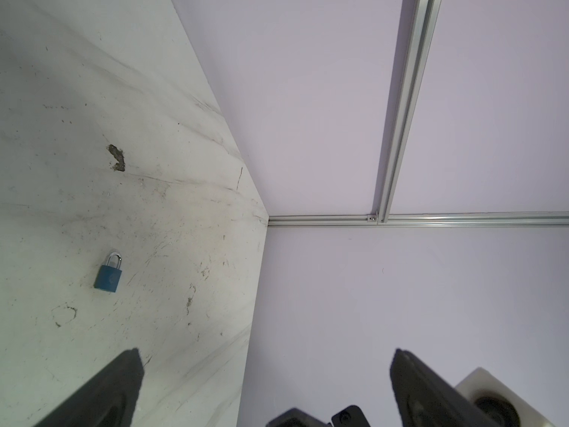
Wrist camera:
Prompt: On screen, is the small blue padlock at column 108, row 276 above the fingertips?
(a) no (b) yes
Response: (b)

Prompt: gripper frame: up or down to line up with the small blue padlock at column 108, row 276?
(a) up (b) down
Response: (b)

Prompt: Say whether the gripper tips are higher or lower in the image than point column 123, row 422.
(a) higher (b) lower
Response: (a)

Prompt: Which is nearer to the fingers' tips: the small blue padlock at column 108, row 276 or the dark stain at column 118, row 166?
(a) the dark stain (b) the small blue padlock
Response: (b)

